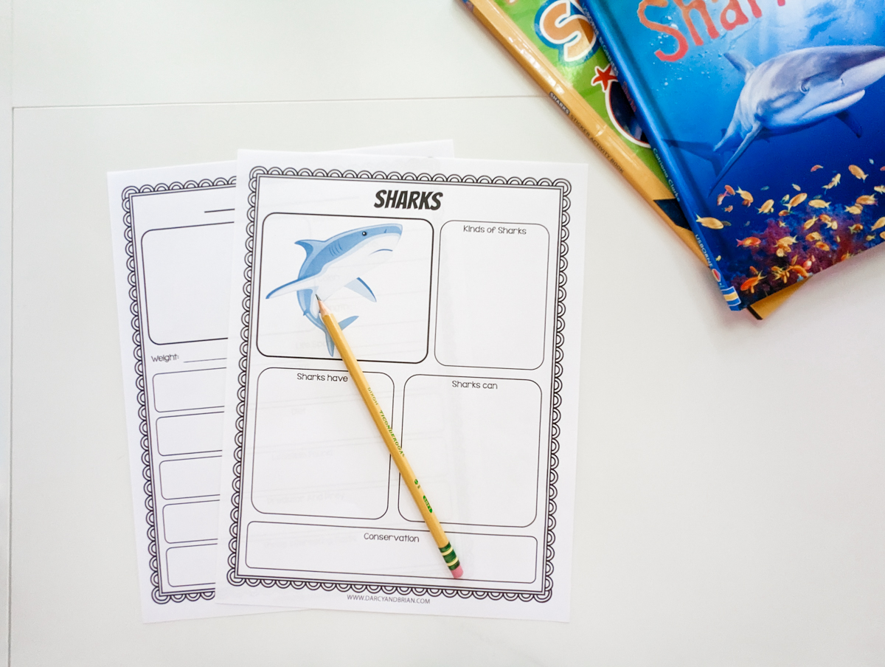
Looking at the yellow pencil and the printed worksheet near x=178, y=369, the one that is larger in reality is the printed worksheet.
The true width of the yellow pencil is 0.007 m.
